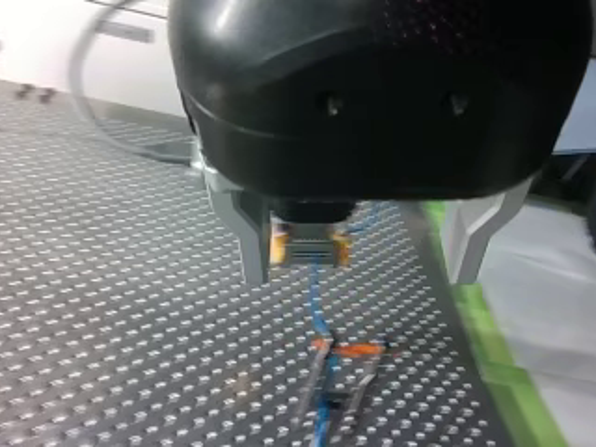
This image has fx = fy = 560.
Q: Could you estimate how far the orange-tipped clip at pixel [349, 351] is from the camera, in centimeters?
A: 49.5 cm
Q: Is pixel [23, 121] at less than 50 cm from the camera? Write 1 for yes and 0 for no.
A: 0
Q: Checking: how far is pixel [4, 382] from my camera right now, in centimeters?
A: 39.0 cm
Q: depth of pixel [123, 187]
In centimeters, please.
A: 64.6 cm
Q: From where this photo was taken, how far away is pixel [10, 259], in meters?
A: 0.498 m
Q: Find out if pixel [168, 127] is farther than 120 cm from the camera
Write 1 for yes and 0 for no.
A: 0
